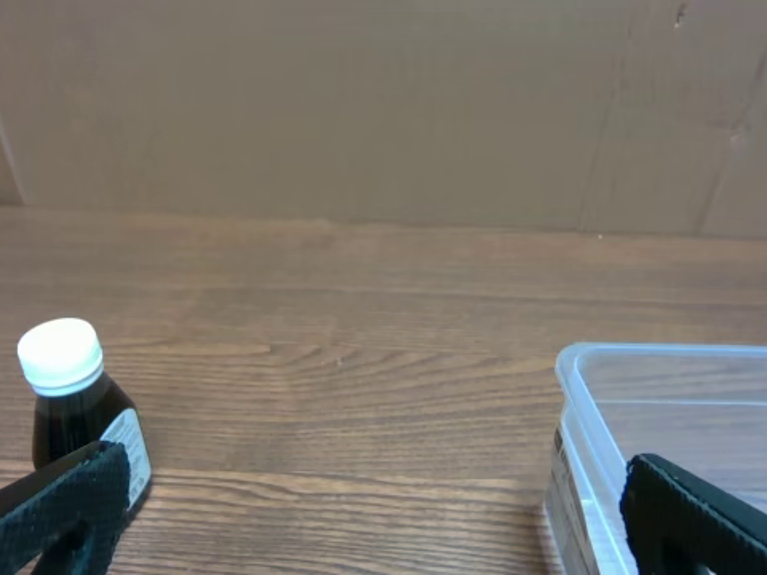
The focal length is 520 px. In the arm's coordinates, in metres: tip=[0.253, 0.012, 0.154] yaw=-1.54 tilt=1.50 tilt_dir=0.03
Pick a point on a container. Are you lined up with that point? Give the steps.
Container: pixel (761, 416)
Where the gripper would land if it went straight down: below the picture
Error right in the picture ≈ 0.225 m
Error up in the picture ≈ 0.150 m
Picture right, in the arm's axes = (cos(yaw), sin(yaw)) = (cos(-1.54), sin(-1.54)) = (0.031, -1.000)
Picture up, in the arm's axes = (-sin(yaw), cos(yaw)) = (1.000, 0.031)
Move = error right * picture right + error up * picture up = 0.225 * (0.031, -1.000) + 0.150 * (1.000, 0.031) = (0.157, -0.220) m
Target = tip + move = (0.253, 0.012) + (0.157, -0.220) = (0.410, -0.208) m
Length of the move = sqrt(0.157^2 + (-0.220)^2) = 0.270 m
Lined up (within 0.02 m)? 0.270 >= 0.02, so no
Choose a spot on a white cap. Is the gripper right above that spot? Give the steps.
White cap: pixel (58, 345)
Where the gripper would land if it went straight down: below the picture
Error right in the picture ≈ -0.133 m
Error up in the picture ≈ 0.116 m
Picture right, in the arm's axes = (cos(yaw), sin(yaw)) = (cos(-1.54), sin(-1.54)) = (0.031, -1.000)
Picture up, in the arm's axes = (-sin(yaw), cos(yaw)) = (1.000, 0.031)
Move = error right * picture right + error up * picture up = -0.133 * (0.031, -1.000) + 0.116 * (1.000, 0.031) = (0.112, 0.137) m
Target = tip + move = (0.253, 0.012) + (0.112, 0.137) = (0.365, 0.149) m
Length of the move = sqrt(0.112^2 + 0.137^2) = 0.177 m
Lined up (within 0.02 m)? 0.177 >= 0.02, so no
